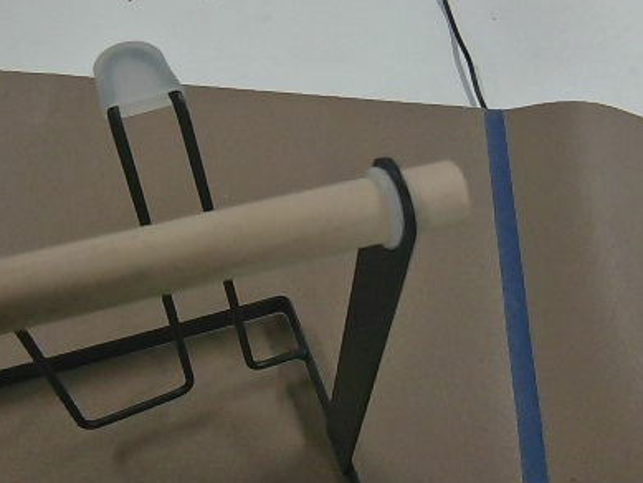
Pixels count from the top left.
Could you estimate how far point x=121, y=187 is from the camera?
(A) 14.3 inches (B) 3.1 inches (C) 5.1 inches (D) 8.6 inches
(A)

Give me the range from the camera to point x=43, y=210.
(A) 23.5 inches (B) 39.6 inches (C) 8.3 inches (D) 14.0 inches
(D)

From where this photo was taken, how far away is point x=354, y=377?
(A) 15.0 inches (B) 9.1 inches (C) 24.7 inches
(B)

How far away from the viewer does point x=625, y=391 sit?
(A) 49.5 inches (B) 96.7 inches (C) 25.4 inches (D) 13.0 inches
(D)

I need the actual distance from point x=283, y=422 to point x=625, y=391, not the on-screen one.
(A) 5.7 inches (B) 3.2 inches
(A)

